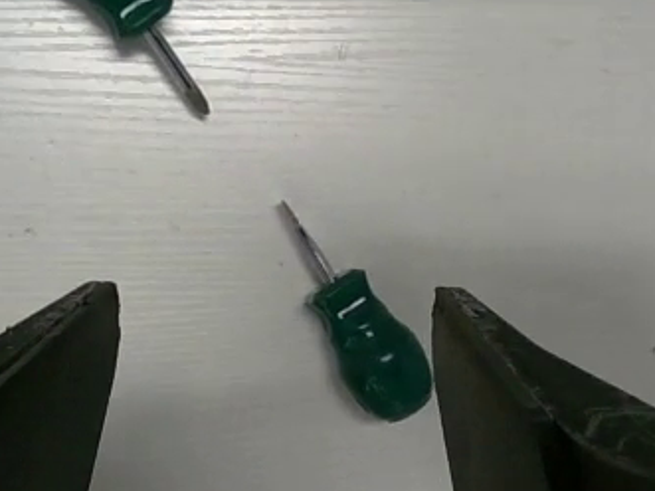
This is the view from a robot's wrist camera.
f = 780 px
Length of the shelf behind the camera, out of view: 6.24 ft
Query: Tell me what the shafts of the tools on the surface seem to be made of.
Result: They seem to be made of metal.
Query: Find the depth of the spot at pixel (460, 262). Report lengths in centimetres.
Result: roughly 33.8 cm
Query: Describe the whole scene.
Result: Two screwdrivers with glossy green handles and metal shafts lie on a pale surface with a faint wood-like grain. One is near the middle, while the other is partly cut off at the top left. Dark gripper fingers reach in from the lower left and lower right.
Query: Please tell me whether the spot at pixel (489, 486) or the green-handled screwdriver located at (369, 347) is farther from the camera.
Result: the green-handled screwdriver located at (369, 347)
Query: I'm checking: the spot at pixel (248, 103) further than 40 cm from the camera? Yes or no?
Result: no
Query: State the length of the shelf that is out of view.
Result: 6.24 ft
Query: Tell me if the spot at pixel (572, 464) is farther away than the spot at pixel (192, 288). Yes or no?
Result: no
